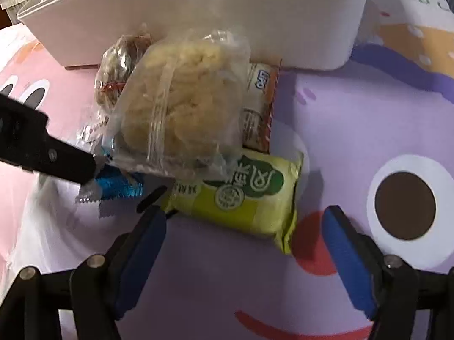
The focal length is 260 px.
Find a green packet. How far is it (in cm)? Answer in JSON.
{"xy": [247, 195], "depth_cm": 11.5}
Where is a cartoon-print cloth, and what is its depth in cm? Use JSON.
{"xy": [426, 247], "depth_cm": 10.3}
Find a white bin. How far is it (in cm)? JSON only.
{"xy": [242, 14], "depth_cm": 13.9}
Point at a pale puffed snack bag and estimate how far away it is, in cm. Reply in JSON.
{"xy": [179, 107], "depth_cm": 10.8}
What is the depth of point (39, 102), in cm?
21.0
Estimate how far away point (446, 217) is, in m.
0.109
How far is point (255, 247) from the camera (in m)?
0.120
